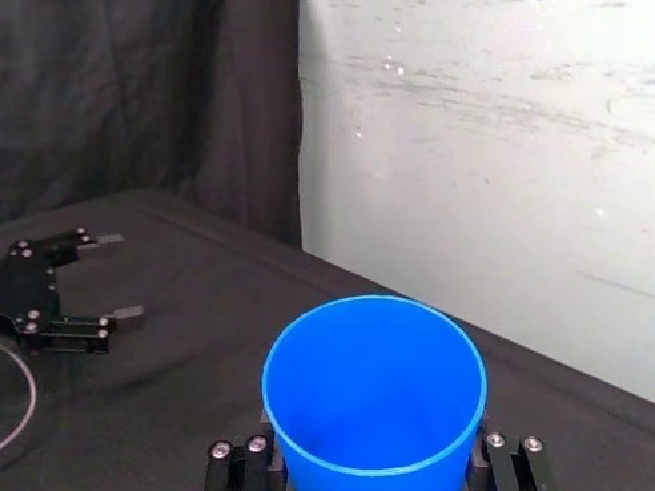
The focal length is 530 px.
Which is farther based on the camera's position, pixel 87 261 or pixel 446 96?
pixel 446 96

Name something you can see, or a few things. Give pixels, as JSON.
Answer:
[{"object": "blue cup", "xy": [373, 399]}]

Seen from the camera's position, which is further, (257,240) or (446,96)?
(446,96)

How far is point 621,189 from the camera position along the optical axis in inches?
23.71

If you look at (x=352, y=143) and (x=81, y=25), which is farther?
(x=352, y=143)

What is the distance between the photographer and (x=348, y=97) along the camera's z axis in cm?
86.6

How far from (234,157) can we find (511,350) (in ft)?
1.983

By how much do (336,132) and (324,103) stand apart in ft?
0.179

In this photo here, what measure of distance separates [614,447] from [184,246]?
1.655ft

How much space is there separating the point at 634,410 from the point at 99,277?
536 mm

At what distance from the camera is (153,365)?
1.482 feet

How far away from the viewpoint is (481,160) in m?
0.724

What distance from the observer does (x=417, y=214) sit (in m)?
0.841

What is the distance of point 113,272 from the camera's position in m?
0.606

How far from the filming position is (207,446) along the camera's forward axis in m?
0.371

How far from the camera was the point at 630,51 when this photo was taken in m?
0.551

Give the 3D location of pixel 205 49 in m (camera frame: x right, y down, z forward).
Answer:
(-0.191, -0.307, 0.820)

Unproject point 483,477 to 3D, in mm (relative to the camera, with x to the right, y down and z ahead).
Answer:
(46, 68, 152)
